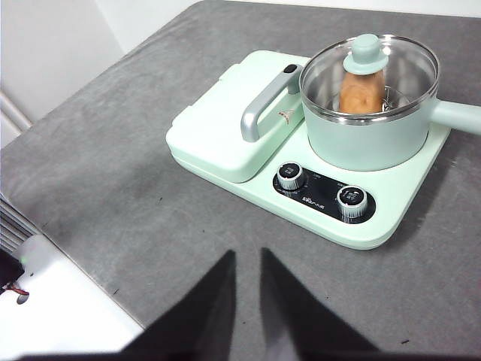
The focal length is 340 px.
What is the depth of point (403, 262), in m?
0.394
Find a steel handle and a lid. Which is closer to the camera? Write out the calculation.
Steel handle: pixel (288, 78), depth ≈ 46.7 cm
Lid: pixel (411, 69), depth ≈ 41.0 cm
Compare the depths: 41.0 < 46.7
Closer to the camera: lid
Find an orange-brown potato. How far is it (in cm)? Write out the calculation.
Location: (361, 95)
Opposite edges: (340, 92), (383, 92)
Size in pixels = 383 - 340 = 43 px
True size ≈ 4.9 cm
Depth = focal length * true size / size in pixels = 340 * 4.9 / 43 = 38.7 cm
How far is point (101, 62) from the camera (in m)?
1.538
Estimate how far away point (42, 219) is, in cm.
59.3
